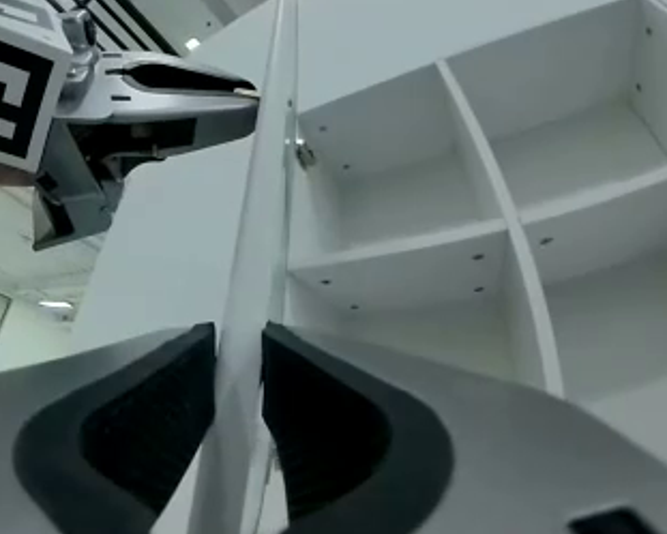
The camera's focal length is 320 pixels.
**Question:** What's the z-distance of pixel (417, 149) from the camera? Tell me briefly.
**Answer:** Roughly 67.5 centimeters.

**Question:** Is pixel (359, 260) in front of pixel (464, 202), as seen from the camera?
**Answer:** yes

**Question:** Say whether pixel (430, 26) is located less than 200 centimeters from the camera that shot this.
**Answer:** yes

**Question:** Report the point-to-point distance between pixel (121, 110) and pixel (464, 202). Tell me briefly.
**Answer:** I get 63.5 centimeters.

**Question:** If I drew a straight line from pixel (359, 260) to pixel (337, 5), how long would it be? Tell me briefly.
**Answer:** The distance is about 149.7 centimeters.

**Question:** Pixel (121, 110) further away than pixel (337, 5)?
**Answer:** no

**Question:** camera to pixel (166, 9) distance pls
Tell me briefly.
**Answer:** Approximately 273.8 centimeters.

